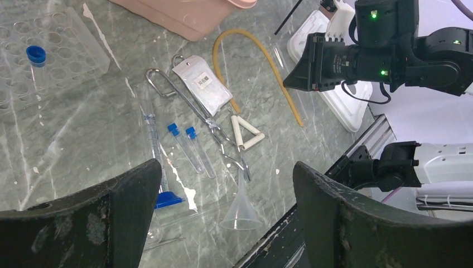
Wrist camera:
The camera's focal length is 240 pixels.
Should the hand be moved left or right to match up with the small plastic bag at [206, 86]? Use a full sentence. The side of the gripper that the small plastic bag is on is the left.
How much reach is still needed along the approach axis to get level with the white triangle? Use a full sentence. For the fingertips to be even with the white triangle, the arm must advance 202 millimeters.
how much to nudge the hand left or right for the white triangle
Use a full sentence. The lateral offset of the white triangle from the gripper fingertips is 9 millimeters to the right.
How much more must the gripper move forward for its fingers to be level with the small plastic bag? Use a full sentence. The approach depth from the fingertips to the small plastic bag is about 229 millimeters.
